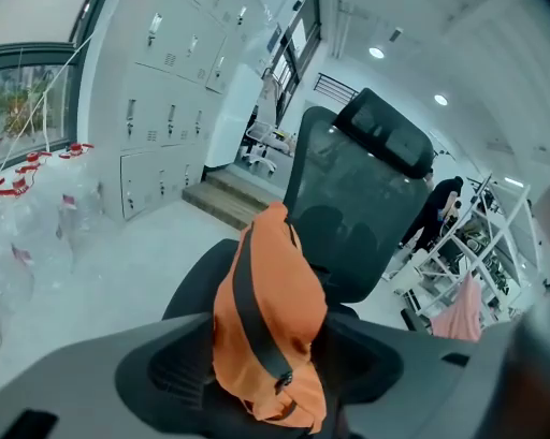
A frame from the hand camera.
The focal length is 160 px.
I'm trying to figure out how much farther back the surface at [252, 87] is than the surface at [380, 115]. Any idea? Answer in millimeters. about 987 mm
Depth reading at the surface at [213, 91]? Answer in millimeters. about 1022 mm
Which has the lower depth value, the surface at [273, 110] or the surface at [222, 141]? the surface at [222, 141]
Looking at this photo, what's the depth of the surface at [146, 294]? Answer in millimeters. about 630 mm
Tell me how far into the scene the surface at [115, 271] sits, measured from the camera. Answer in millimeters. about 619 mm
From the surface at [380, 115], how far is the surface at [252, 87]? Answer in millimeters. about 1507 mm
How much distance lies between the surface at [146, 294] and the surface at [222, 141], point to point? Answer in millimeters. about 1419 mm
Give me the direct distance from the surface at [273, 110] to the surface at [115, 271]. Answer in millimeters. about 2657 mm
